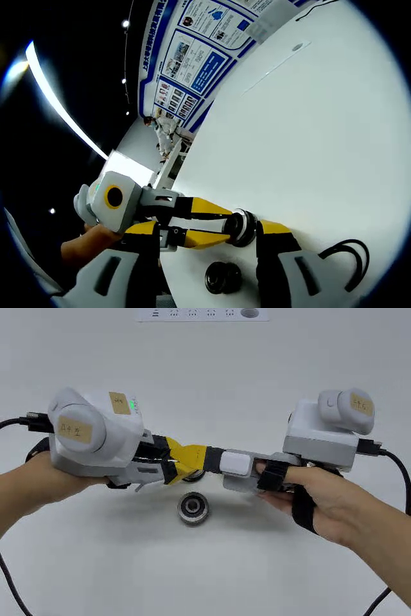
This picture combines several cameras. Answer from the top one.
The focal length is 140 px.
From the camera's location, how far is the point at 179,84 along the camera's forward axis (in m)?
2.52

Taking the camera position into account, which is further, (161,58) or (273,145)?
(161,58)

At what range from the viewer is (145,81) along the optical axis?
2.61 m

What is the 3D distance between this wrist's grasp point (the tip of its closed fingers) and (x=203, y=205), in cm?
2.4

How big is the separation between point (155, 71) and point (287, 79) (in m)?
2.96

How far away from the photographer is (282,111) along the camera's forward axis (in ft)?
0.58

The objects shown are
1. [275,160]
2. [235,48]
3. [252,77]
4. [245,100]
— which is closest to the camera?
[275,160]

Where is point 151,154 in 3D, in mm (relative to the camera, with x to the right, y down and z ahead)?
(-1825, -154, 4102)

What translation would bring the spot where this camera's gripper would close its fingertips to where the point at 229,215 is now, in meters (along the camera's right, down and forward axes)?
(0.019, -0.002, 0.010)

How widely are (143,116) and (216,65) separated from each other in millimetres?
3220

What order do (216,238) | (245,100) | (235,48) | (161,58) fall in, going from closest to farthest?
(216,238) → (245,100) → (235,48) → (161,58)

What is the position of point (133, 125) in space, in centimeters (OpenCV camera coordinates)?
(-257.3, -115.9, 407.3)

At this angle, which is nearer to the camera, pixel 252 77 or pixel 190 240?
pixel 190 240

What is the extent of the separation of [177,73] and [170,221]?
8.741 feet

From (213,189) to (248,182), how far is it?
3.79 inches

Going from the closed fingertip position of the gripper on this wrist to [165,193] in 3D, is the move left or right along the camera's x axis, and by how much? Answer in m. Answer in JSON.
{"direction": "left", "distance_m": 0.059}

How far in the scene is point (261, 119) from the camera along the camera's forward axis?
0.742 ft

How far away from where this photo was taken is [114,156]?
142.04 inches

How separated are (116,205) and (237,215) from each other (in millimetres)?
135

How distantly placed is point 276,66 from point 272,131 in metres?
0.24

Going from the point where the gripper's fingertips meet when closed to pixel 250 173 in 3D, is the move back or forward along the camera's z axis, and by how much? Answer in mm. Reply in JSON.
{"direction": "forward", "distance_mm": 59}

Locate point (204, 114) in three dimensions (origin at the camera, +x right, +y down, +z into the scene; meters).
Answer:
(-0.088, -1.076, 3.209)

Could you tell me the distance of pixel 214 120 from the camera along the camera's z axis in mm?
572

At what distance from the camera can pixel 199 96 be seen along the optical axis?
2689 millimetres

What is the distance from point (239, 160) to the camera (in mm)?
227

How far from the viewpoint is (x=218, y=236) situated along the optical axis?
0.390 feet

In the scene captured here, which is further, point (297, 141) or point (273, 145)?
point (273, 145)
